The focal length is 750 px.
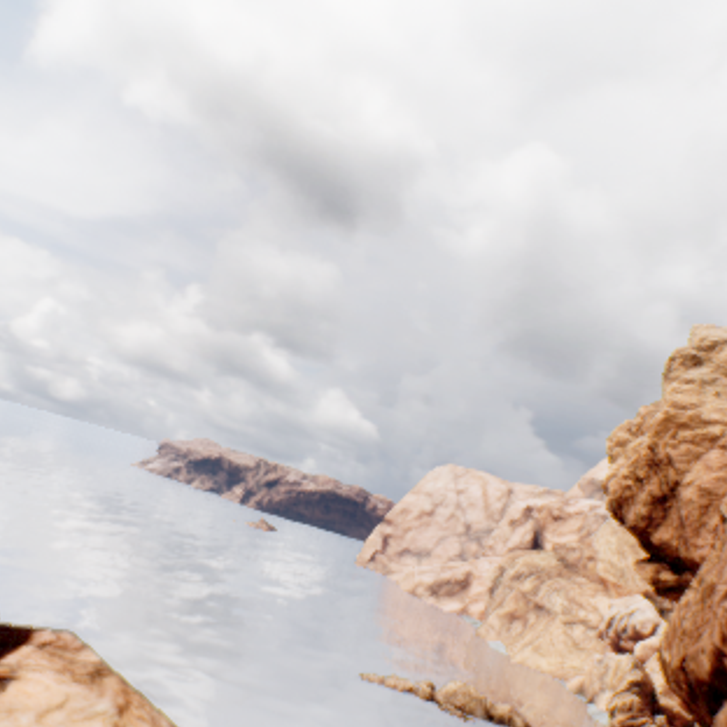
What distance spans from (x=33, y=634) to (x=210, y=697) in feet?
167

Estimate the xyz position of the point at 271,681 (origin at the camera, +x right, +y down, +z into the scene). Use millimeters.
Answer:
(-8711, 28781, 67240)

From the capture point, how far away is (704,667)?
26.6 m

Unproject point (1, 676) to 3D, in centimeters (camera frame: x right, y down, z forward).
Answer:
(-569, 489, 1111)

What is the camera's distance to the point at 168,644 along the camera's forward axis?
6858 cm

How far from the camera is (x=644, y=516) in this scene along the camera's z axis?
2516 inches

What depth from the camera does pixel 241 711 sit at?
5756 cm

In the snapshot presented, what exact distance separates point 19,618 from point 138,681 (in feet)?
45.7

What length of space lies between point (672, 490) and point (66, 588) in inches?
2334

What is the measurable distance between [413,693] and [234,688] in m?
22.7

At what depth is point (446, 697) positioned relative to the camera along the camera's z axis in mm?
76884

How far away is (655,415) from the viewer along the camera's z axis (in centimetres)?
6469

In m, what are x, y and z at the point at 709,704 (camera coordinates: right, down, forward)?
(11.77, 11.85, 27.59)

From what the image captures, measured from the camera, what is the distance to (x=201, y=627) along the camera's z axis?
77.5 metres

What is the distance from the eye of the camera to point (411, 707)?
239ft

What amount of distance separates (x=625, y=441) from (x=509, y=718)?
3037 centimetres

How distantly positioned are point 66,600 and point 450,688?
3993 centimetres

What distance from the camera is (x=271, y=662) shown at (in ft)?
240
